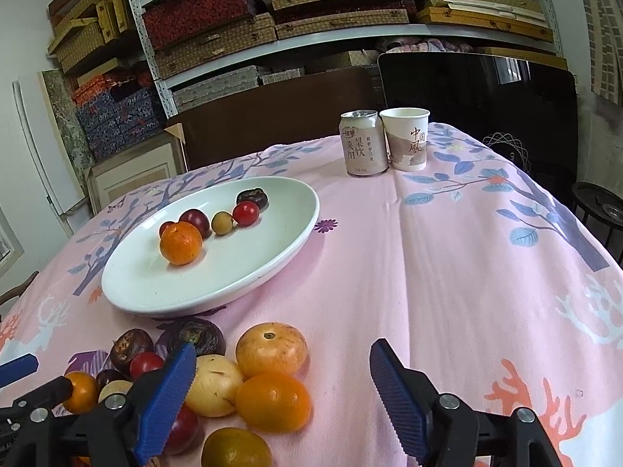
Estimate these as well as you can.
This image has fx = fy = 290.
If you packed items into a bag while scanning the picture left to right, would the orange @ (181, 239) go in after the paper cup? Answer in JSON.
=> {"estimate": "no"}
The paper cup would linger in the frame longest under a pan in which direction, right or left? Answer in JSON.
=> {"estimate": "right"}
After a vertical flip (top swapped with bottom), which half of the image would the part of the white plate @ (139, 281) be in, right or left? Answer in JSON.
=> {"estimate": "left"}
